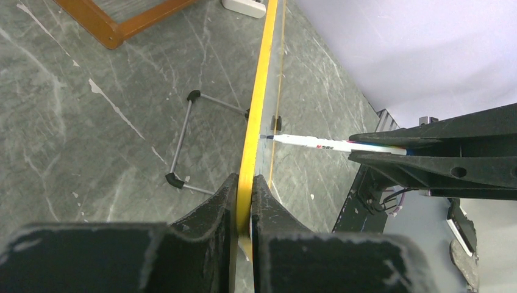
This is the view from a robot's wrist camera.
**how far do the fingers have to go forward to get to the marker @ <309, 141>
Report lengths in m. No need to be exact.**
Around 0.06 m

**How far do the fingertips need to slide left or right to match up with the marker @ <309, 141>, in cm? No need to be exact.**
Right: 5 cm

